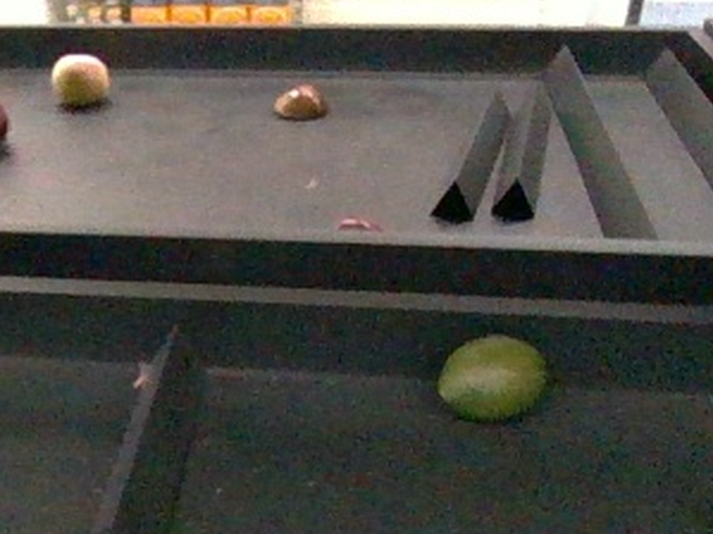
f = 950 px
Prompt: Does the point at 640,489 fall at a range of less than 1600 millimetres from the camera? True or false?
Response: true

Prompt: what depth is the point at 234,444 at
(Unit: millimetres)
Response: 761 millimetres

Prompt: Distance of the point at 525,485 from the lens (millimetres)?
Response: 721 millimetres

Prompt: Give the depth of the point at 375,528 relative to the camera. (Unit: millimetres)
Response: 673 millimetres

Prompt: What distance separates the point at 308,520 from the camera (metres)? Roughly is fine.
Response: 0.68 metres

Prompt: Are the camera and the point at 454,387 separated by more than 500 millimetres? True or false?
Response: true

